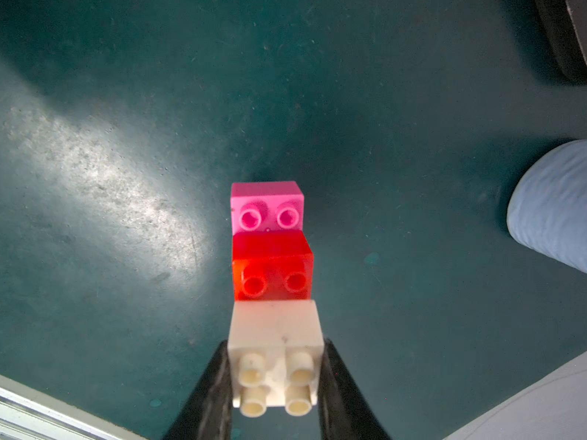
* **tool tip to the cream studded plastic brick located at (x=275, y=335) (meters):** 0.014
